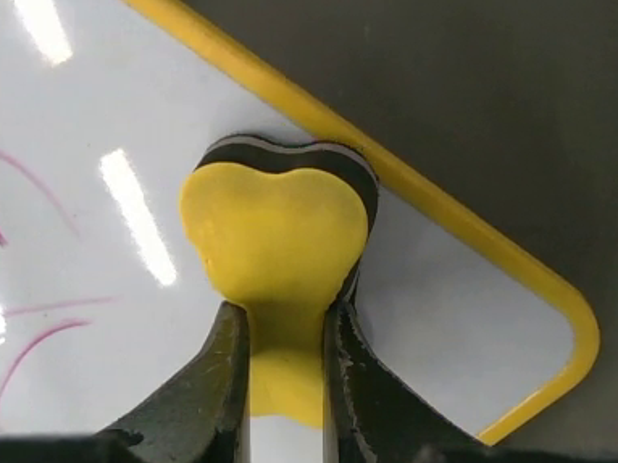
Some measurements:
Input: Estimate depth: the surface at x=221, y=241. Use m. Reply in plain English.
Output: As far as I can tell, the surface at x=221, y=241 is 0.128 m from the camera.
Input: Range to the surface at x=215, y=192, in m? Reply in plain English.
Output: The surface at x=215, y=192 appears at a camera distance of 0.124 m.
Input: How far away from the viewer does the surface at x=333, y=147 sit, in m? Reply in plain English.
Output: The estimated depth of the surface at x=333, y=147 from the camera is 0.130 m.
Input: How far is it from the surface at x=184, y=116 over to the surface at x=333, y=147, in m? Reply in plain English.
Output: The 3D distance between the surface at x=184, y=116 and the surface at x=333, y=147 comes to 0.035 m.
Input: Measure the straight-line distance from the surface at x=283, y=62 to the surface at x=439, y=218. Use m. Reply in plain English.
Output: In the real scene, the surface at x=283, y=62 and the surface at x=439, y=218 are separated by 0.134 m, point to point.
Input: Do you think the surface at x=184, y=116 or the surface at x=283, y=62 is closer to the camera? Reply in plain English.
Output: Of the surface at x=184, y=116 and the surface at x=283, y=62, the shallower in depth is the surface at x=184, y=116.
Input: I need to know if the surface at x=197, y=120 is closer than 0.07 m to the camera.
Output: nope
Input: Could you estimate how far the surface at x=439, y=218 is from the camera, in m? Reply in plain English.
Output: In this image, the depth of the surface at x=439, y=218 is roughly 0.140 m.
